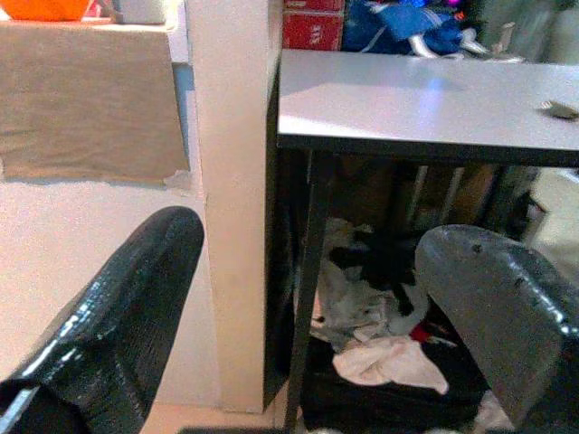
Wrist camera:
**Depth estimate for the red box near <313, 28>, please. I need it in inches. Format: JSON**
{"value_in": 38.4}

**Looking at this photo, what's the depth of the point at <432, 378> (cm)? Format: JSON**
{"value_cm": 76.8}

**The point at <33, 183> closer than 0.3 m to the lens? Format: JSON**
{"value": false}

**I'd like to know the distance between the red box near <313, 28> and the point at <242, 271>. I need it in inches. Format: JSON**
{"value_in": 27.2}

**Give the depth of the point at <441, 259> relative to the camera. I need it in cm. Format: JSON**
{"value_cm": 9.3}

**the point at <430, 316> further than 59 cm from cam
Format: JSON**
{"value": true}

